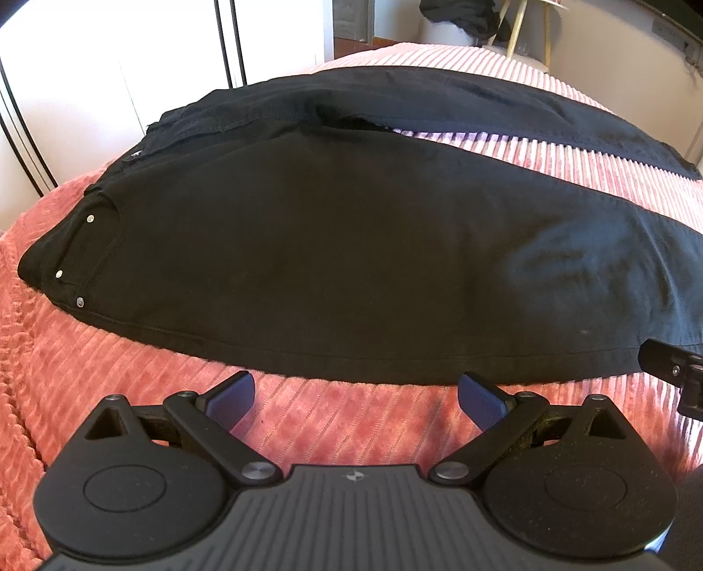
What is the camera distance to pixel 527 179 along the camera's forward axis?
0.286 metres

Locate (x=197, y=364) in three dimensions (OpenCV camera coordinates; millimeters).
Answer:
(-107, 39, 202)

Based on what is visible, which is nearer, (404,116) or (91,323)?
(91,323)

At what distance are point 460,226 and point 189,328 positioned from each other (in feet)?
0.716

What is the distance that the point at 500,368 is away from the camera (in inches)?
8.00

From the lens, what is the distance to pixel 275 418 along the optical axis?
194 millimetres

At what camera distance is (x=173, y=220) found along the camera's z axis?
0.248m

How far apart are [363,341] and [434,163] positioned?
0.183 metres

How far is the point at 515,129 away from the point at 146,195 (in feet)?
1.402

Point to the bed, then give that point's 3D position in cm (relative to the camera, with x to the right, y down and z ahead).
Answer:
[88, 377], at (-20.5, 5.5, 18.7)

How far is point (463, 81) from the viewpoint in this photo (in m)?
0.373

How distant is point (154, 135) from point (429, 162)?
35.2 cm

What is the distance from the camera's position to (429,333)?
217mm

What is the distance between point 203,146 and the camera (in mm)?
297

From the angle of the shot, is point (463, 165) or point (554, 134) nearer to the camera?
point (463, 165)

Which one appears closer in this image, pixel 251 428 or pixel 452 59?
pixel 251 428

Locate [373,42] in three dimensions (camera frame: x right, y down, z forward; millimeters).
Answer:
(114, -2113, 2065)

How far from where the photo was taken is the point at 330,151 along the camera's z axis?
287 millimetres
